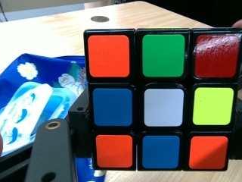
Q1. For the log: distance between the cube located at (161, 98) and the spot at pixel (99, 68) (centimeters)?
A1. 2.9 centimetres.

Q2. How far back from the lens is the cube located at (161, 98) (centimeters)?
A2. 6.8 centimetres.

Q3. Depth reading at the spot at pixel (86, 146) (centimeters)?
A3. 7.9 centimetres.

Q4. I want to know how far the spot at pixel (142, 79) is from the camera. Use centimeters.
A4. 6.7 centimetres.

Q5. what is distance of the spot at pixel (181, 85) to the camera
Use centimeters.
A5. 6.5 centimetres.

